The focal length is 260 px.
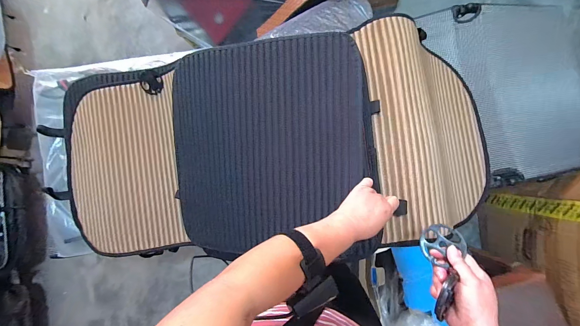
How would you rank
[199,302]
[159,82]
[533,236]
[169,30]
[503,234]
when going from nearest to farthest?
[199,302] → [159,82] → [533,236] → [503,234] → [169,30]

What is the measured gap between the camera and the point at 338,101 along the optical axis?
1.676 ft

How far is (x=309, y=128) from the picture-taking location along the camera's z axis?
1.715 feet

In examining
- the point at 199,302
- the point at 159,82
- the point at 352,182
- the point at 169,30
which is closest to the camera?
the point at 199,302

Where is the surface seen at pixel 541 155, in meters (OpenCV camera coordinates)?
(0.683, -0.022, 0.709)

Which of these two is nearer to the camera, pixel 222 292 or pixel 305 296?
pixel 222 292

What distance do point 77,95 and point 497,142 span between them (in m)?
1.199

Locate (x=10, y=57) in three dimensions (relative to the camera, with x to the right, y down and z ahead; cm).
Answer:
(-134.5, -51.0, 126.0)

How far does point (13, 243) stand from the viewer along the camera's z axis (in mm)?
1328

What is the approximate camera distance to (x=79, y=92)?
2.474ft

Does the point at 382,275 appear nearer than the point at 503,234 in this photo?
Yes

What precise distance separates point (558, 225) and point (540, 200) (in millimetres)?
101

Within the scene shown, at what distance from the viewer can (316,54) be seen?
528mm

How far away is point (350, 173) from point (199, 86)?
1.248 feet

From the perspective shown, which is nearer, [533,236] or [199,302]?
[199,302]

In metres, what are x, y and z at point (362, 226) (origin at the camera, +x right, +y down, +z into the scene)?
(0.114, 0.099, 0.408)

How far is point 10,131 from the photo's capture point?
1.337m

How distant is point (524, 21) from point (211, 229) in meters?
1.076

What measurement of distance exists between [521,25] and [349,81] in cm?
69.0

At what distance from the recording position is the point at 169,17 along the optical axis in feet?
3.375

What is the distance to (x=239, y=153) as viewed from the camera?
0.559 metres

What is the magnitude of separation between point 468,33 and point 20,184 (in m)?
2.056

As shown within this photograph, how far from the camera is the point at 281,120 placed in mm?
536
